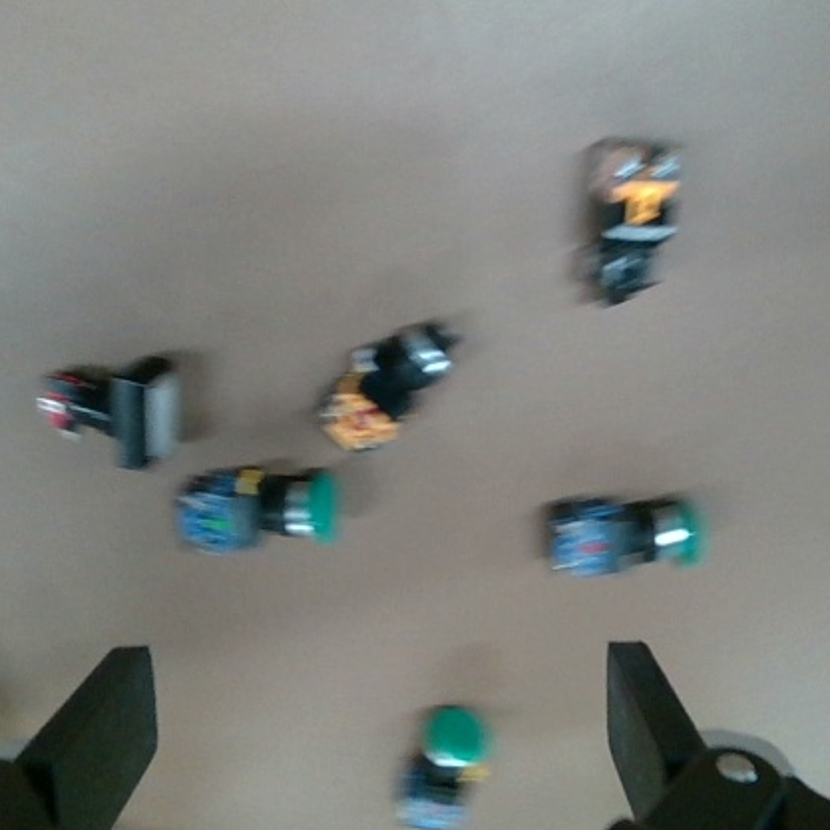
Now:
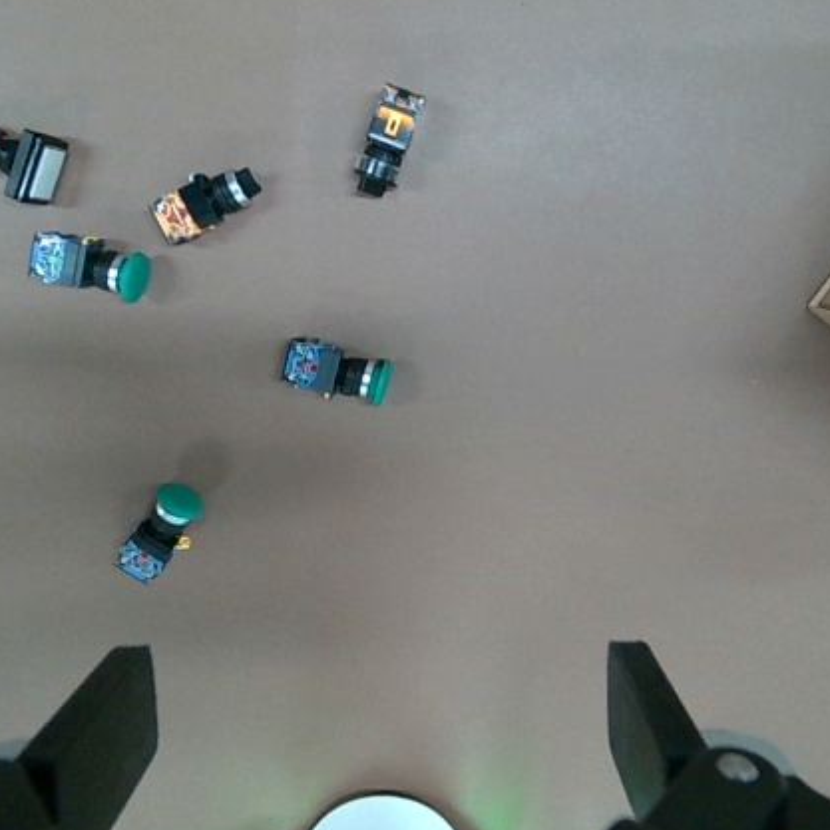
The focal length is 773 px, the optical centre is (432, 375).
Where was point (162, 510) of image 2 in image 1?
[442, 758]
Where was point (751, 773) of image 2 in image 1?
on the gripper
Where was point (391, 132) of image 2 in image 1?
[645, 218]
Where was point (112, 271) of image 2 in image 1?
[293, 513]
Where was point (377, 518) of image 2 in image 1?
[703, 668]
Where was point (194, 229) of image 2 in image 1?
[385, 428]
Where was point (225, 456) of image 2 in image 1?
[496, 659]
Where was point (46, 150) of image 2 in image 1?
[152, 392]
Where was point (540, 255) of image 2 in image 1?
out of view
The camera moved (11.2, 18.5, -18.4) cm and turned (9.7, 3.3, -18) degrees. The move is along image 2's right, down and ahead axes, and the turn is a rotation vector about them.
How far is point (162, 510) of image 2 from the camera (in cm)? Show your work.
Match in image 1: (442, 758)
Lens distortion: small
With the camera's turn undone = (442, 758) rotated by (-9.7, -3.3, 18) degrees = (242, 913)
Disparity in y = 913 - 510 = 403 px
Pixels from centre = 913 - 375 = 538 px
Depth = (focal length * move down - pixels from centre * move ahead) / disparity = (773 * 18.5 - 538 * (-18.4)) / 403 = (14300.5 - (-9899.2)) / 403 = 24199.7 / 403 = 60.0 cm
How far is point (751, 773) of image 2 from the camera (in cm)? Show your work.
Match in image 1: it moves with the camera, so can't triangulate
Estimated depth ≈ 10.2 cm
